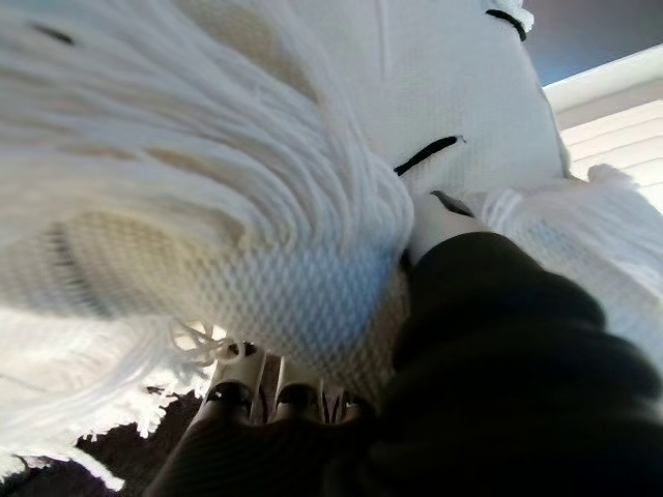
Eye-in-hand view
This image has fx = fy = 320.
Give the depth of the spot at (x=541, y=26) relative to the camera. I need it in meters. Roughly is fine. Number only. -> 0.54
